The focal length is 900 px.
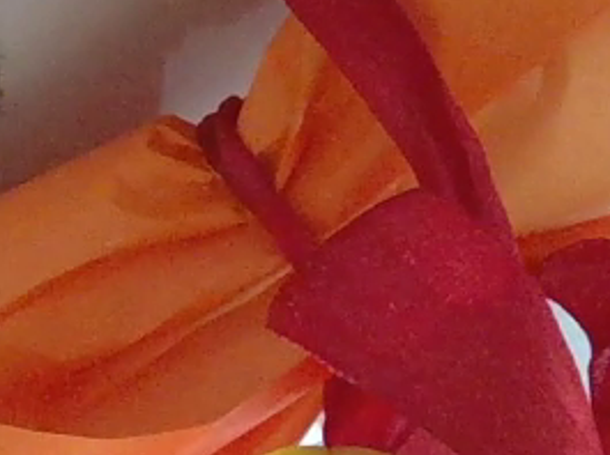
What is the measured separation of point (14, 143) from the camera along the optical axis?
0.152 metres

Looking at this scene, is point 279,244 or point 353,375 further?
point 279,244

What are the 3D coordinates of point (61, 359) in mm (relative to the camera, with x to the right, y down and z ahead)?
(-33, 18, 122)

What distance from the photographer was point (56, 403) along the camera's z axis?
0.121 meters

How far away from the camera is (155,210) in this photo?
120mm

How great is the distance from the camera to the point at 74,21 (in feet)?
0.441

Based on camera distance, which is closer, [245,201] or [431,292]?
[431,292]

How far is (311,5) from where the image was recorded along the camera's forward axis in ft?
0.335

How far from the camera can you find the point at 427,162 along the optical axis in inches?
3.90

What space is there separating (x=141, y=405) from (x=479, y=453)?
0.048m

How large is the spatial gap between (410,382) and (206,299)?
0.124 feet

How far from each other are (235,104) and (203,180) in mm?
12

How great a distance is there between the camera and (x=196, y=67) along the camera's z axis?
0.551 feet

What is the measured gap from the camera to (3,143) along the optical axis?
150 mm

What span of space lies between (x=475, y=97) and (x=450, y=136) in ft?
0.046

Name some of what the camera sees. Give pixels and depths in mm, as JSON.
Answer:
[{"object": "red ribbon", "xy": [427, 313], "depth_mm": 92}]

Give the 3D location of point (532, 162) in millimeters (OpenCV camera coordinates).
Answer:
(29, -8, 114)
